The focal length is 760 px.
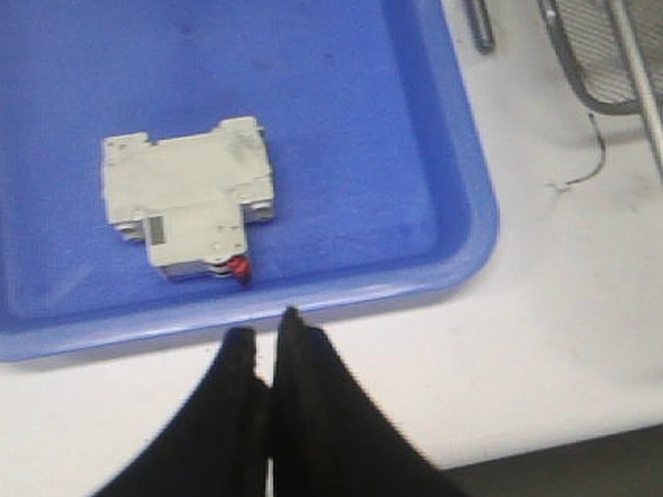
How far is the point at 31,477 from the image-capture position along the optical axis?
1.127 ft

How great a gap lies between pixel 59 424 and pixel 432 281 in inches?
7.19

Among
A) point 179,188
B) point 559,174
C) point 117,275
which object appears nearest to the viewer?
point 179,188

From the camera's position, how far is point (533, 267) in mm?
378

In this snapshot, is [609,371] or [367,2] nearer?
[609,371]

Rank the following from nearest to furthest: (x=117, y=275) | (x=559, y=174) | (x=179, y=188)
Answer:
(x=179, y=188) → (x=117, y=275) → (x=559, y=174)

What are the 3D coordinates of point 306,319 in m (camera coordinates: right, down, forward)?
(-0.012, 0.033, 0.363)

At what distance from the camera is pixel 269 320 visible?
1.133 ft

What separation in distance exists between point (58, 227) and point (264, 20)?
153 mm

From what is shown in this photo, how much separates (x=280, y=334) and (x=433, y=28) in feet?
0.927

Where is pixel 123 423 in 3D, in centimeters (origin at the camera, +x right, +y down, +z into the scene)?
(-9.6, 8.0, 35.1)

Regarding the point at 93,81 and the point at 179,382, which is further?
the point at 93,81

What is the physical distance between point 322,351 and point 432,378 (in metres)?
0.260

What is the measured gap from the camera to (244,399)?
9.9 cm

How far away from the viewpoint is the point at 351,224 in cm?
37.7

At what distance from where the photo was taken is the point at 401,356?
364 mm

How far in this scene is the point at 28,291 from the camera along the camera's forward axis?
36.1 centimetres

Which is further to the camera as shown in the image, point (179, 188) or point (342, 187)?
point (342, 187)

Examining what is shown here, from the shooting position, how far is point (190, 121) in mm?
386

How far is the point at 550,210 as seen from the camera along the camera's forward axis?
0.386 metres

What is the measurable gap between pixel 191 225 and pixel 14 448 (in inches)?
5.15

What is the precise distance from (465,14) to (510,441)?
21.9cm

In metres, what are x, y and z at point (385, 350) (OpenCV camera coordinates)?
(0.025, 0.048, 0.364)
